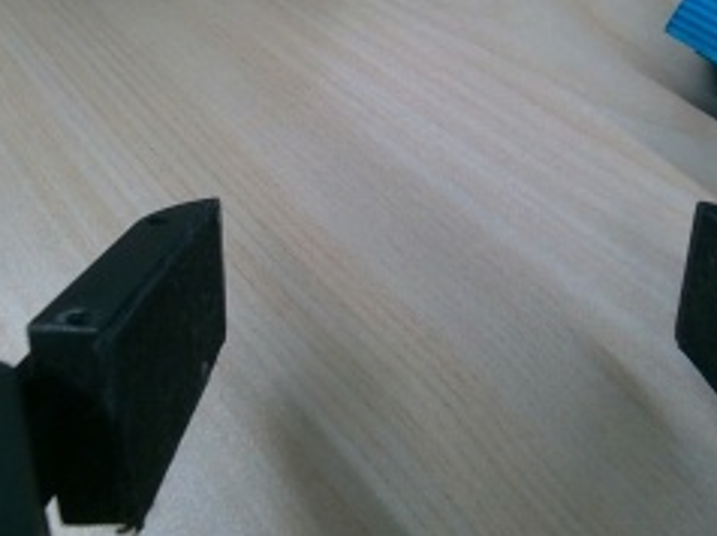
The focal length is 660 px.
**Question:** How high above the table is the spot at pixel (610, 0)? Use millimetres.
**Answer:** 0mm

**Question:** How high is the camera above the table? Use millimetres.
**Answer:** 114mm

